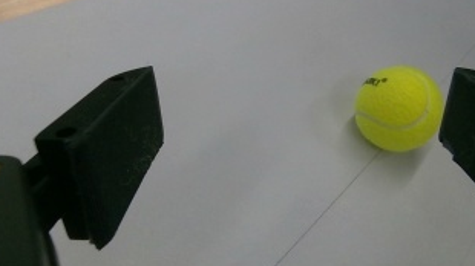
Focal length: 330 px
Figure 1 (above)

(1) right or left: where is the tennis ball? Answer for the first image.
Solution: Right
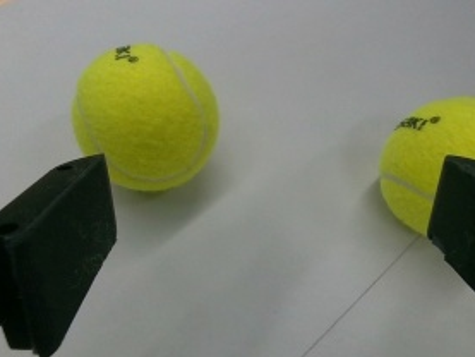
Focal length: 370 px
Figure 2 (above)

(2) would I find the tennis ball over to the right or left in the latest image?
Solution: Left
